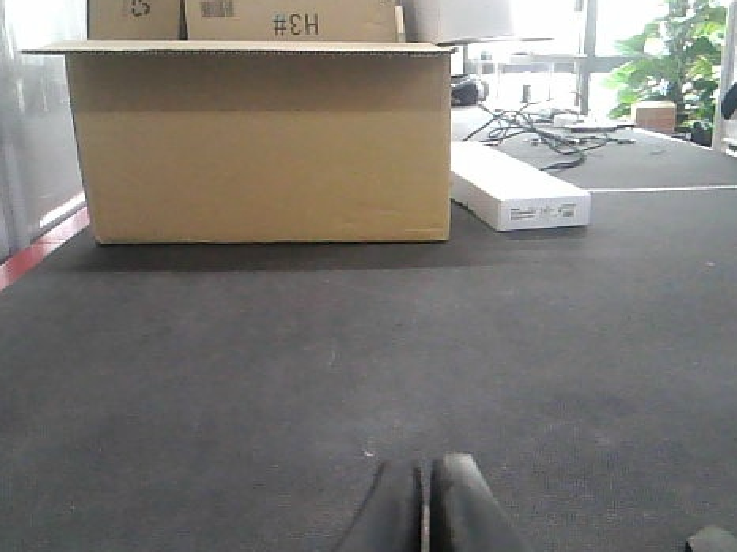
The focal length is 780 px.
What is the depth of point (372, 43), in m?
0.89
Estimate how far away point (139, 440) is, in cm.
52.8
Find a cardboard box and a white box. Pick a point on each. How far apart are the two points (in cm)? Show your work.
Cardboard box: at (212, 139), depth ≈ 95.9 cm
White box: at (508, 192), depth ≈ 111.4 cm
Gap in the image plane ≈ 38.1 cm
Depth gap = 111.4 − 95.9 = 15.5 cm
Distance = √(gap in the image plane² + depth gap²) = √(38.1² + 15.5²) = 41.1 cm
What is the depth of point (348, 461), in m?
0.50
